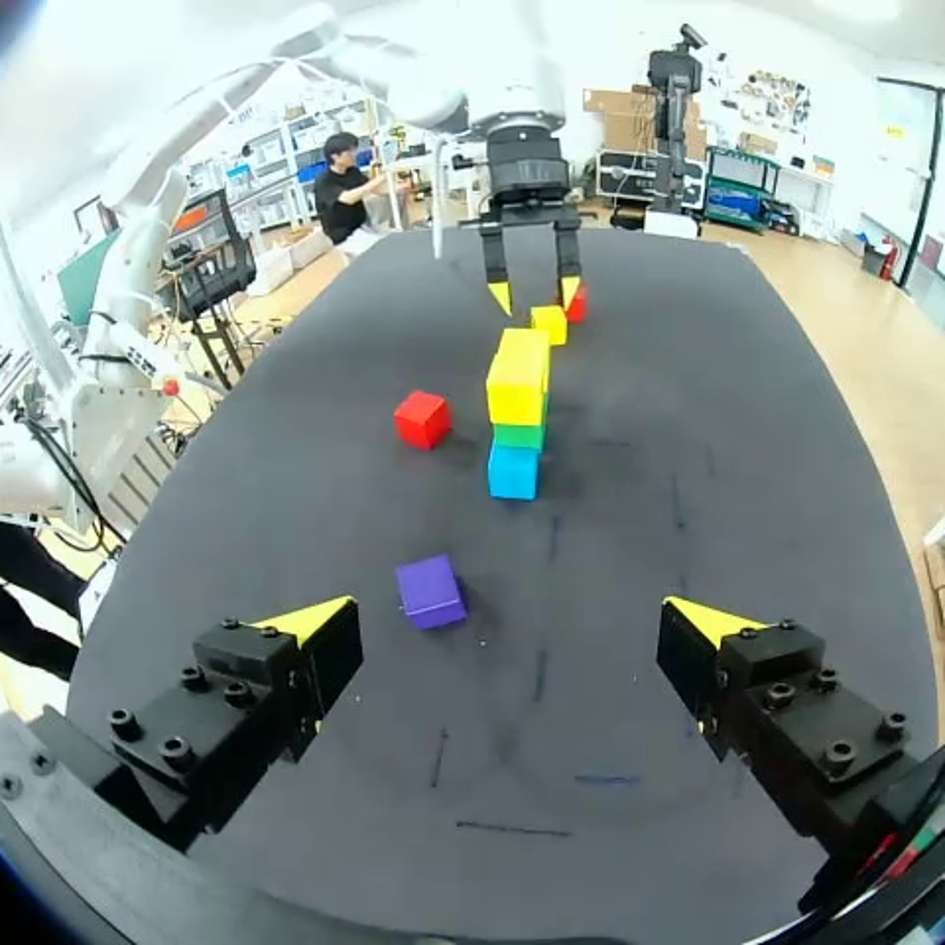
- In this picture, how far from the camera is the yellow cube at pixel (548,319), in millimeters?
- Maybe 390 millimeters.
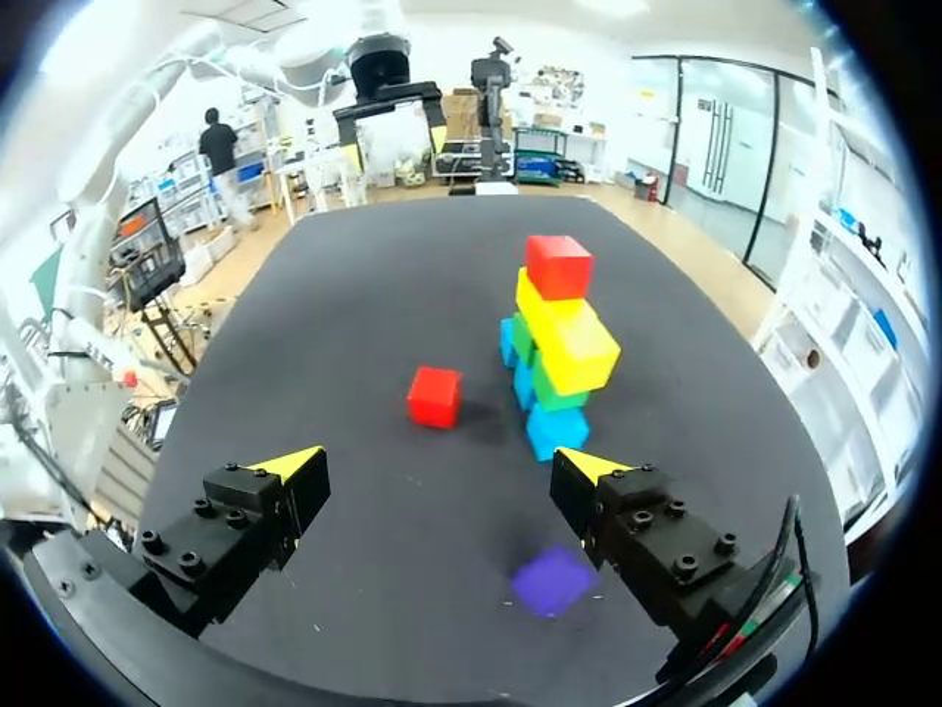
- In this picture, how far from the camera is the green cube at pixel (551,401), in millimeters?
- Maybe 179 millimeters.
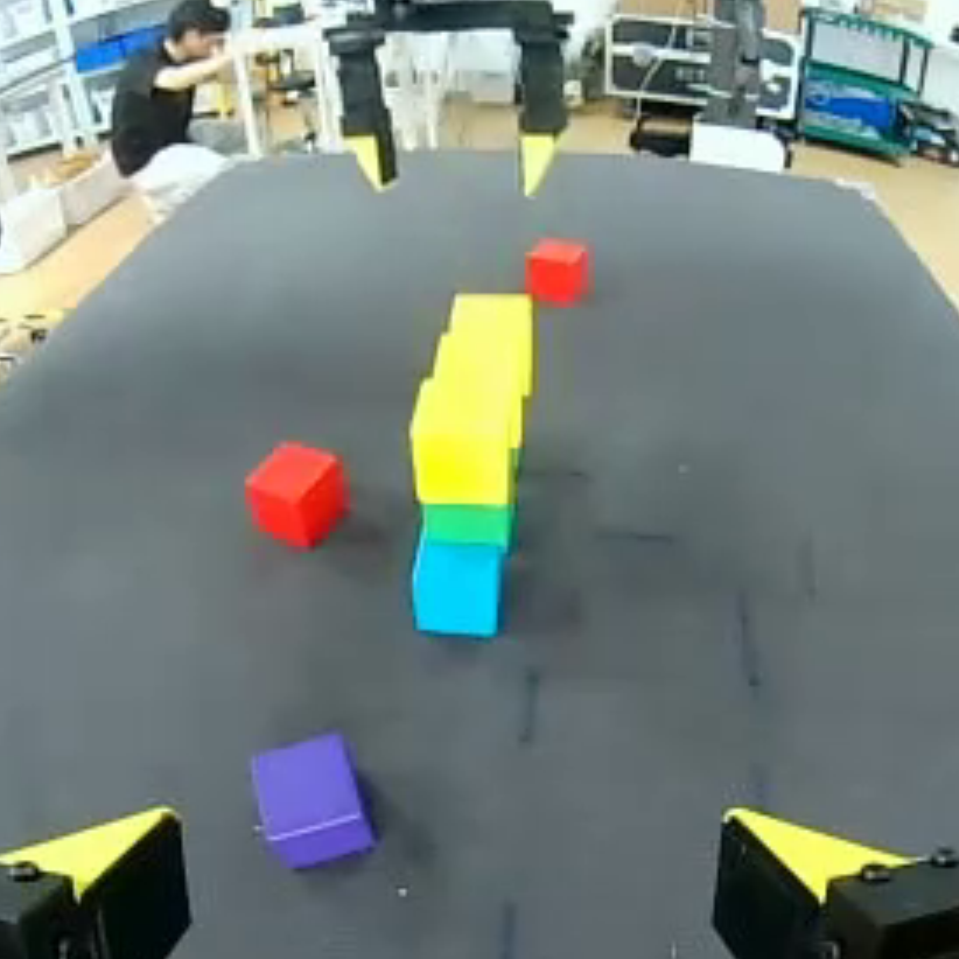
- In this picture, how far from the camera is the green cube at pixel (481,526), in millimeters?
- Maybe 261 millimeters.
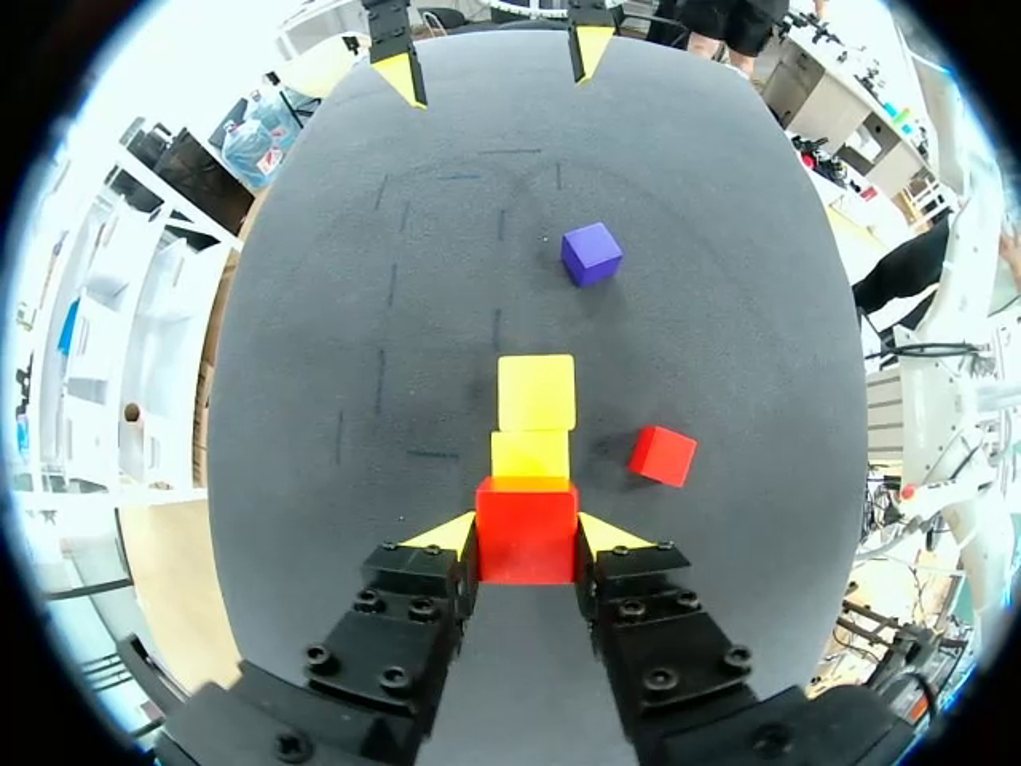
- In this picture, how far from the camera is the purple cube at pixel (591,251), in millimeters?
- Maybe 207 millimeters.
